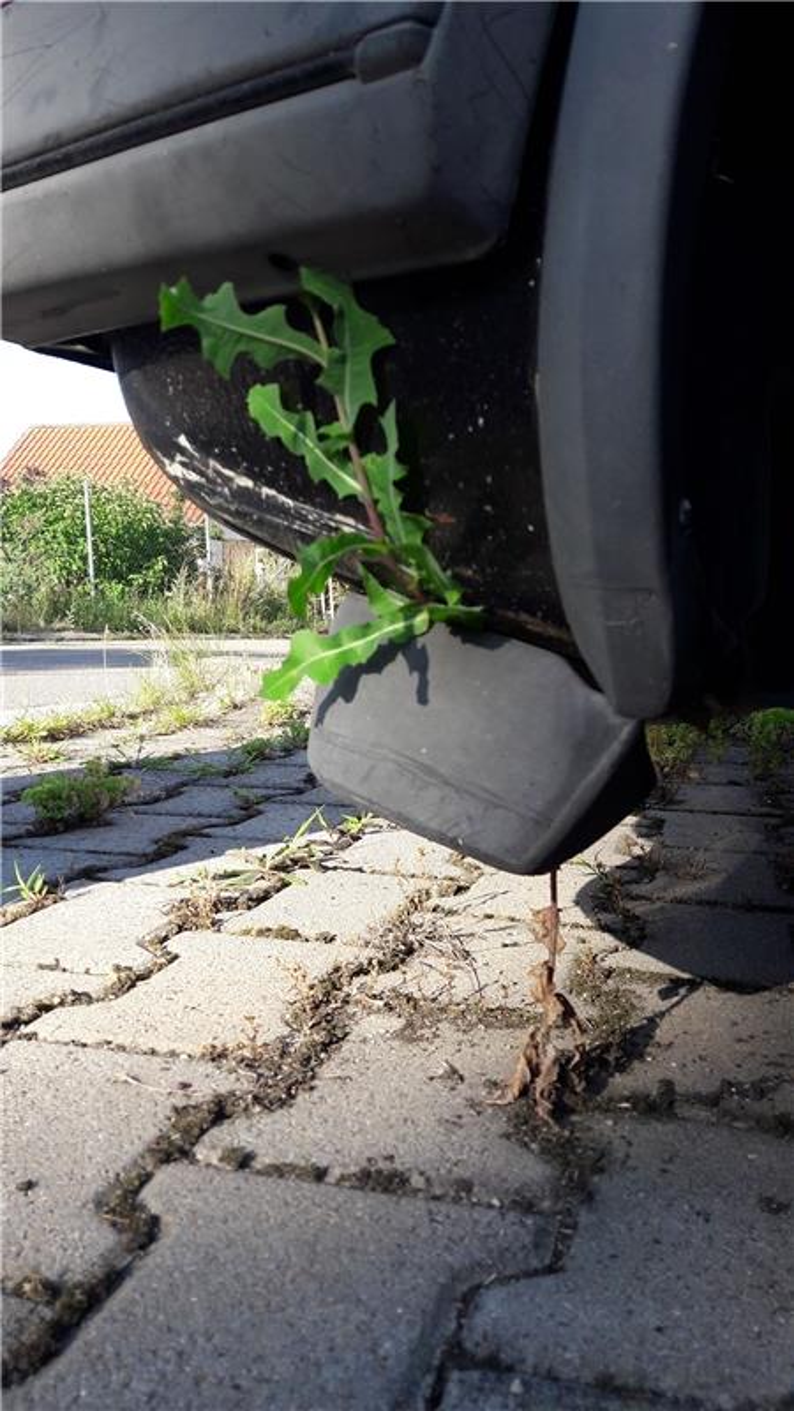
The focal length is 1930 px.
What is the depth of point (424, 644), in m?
1.04
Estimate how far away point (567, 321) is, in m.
0.88
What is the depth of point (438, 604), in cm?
101.5
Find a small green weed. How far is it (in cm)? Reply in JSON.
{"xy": [334, 464], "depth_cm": 97.9}
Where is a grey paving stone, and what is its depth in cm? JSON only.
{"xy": [401, 1120], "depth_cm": 110.0}
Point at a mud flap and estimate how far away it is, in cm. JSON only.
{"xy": [479, 746], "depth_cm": 101.5}
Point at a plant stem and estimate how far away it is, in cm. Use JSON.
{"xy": [362, 480], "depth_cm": 97.7}
